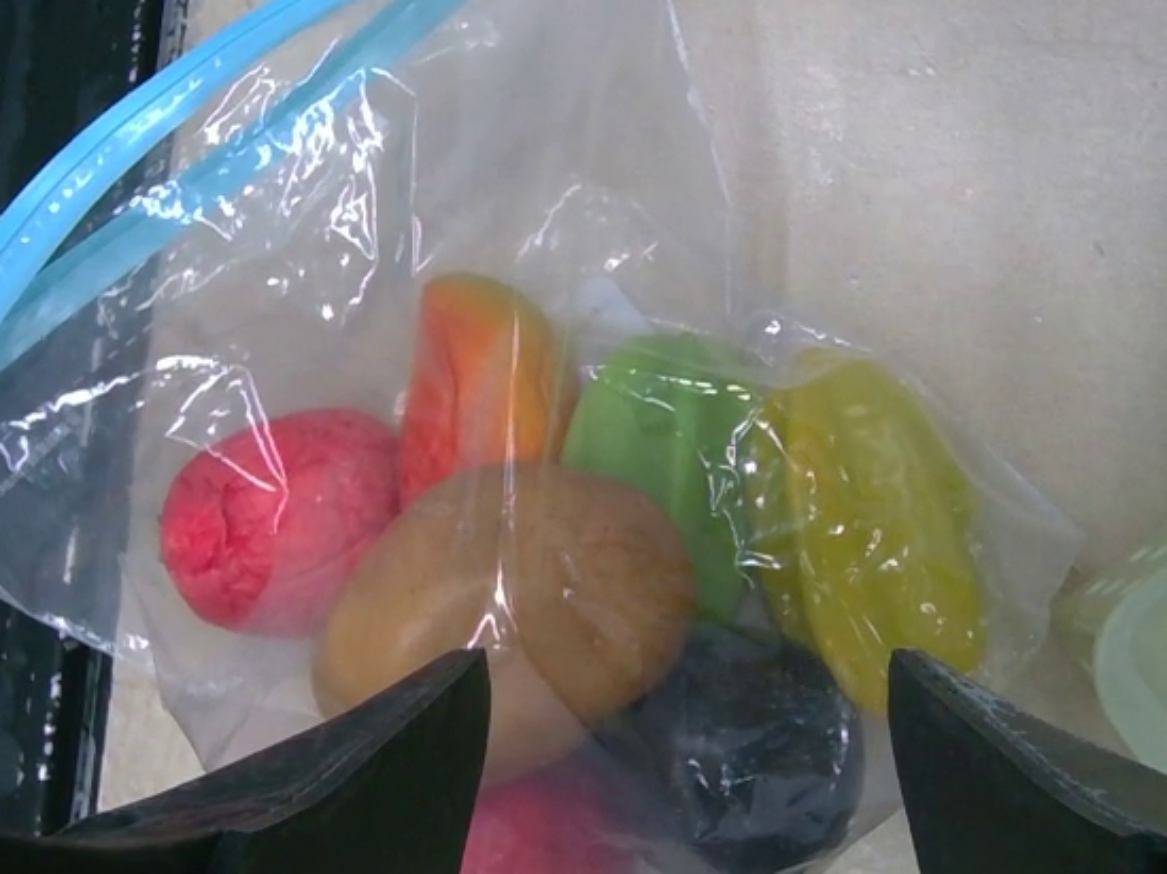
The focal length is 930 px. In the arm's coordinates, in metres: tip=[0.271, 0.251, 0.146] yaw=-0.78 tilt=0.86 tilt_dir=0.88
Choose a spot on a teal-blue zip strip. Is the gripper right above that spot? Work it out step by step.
Teal-blue zip strip: pixel (179, 90)
Spot straight below the gripper: (717, 622)
Offset right in the picture: about -0.117 m
Offset up in the picture: about 0.120 m
Picture right, in the arm's axes = (cos(yaw), sin(yaw)) = (cos(-0.78), sin(-0.78)) = (0.711, -0.703)
Picture up, in the arm's axes = (-sin(yaw), cos(yaw)) = (0.703, 0.711)
Move = offset right * picture right + offset up * picture up = -0.117 * (0.711, -0.703) + 0.120 * (0.703, 0.711) = (0.001, 0.168) m
New position = tip + move = (0.271, 0.251) + (0.001, 0.168) = (0.272, 0.419) m
Distance to move = sqrt(0.001^2 + 0.168^2) = 0.168 m
Lined up (within 0.02 m)? 0.168 >= 0.02, so no
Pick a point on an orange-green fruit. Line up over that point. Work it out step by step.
Orange-green fruit: pixel (494, 383)
Spot straight below the gripper: (717, 622)
Offset right in the picture: about -0.061 m
Offset up in the picture: about 0.062 m
Picture right, in the arm's axes = (cos(yaw), sin(yaw)) = (cos(-0.78), sin(-0.78)) = (0.711, -0.703)
Picture up, in the arm's axes = (-sin(yaw), cos(yaw)) = (0.703, 0.711)
Move = offset right * picture right + offset up * picture up = -0.061 * (0.711, -0.703) + 0.062 * (0.703, 0.711) = (0.000, 0.087) m
New position = tip + move = (0.271, 0.251) + (0.000, 0.087) = (0.271, 0.338) m
Distance to move = sqrt(0.000^2 + 0.087^2) = 0.087 m
Lined up before the move (within 0.02 m)? 0.087 >= 0.02, so no
